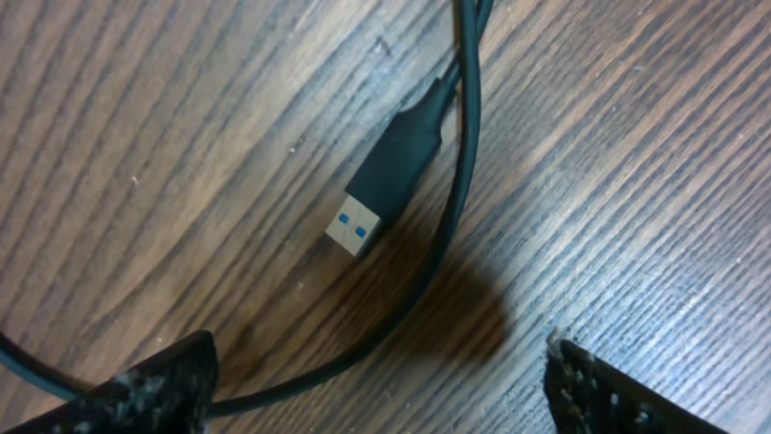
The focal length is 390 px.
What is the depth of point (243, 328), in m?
0.116
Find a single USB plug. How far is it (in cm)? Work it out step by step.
Position in the image: (384, 181)
Opposite edges: (343, 245), (448, 87)
Size in the image = sqrt((448 - 343)^2 + (245 - 87)^2) = 190 px
True size: about 5.2 cm
Distance from the camera = focal length * true size / size in the image = 390 * 5.2 / 190 = 10.7 cm
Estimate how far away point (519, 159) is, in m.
0.106
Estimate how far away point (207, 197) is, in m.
0.112
